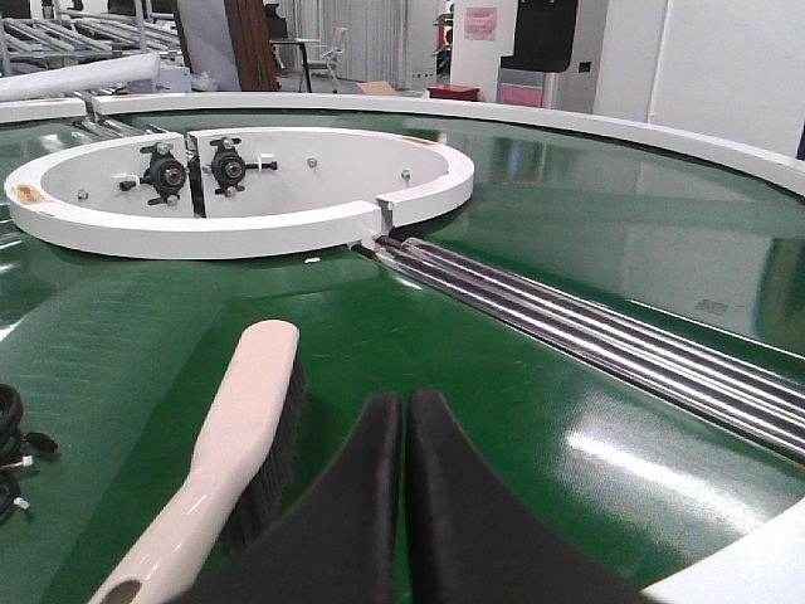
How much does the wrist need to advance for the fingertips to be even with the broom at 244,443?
140 millimeters
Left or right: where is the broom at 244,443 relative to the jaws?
left
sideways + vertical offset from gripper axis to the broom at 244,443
71 millimeters to the left, then 102 millimeters down
